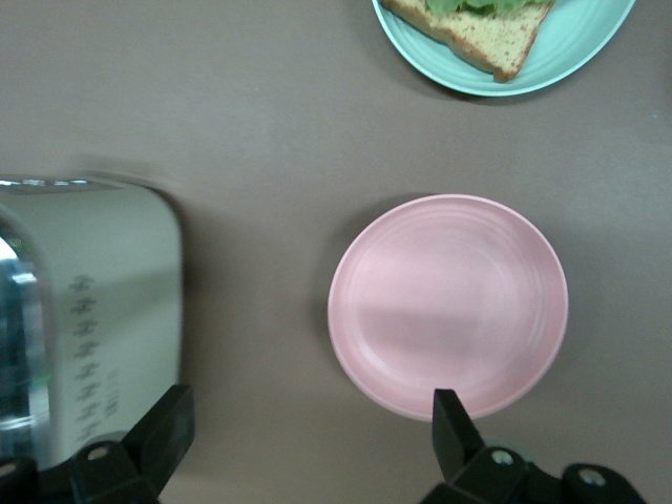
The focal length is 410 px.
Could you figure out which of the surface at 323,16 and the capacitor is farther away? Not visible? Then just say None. None
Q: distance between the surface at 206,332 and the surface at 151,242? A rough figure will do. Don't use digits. Twelve centimetres.
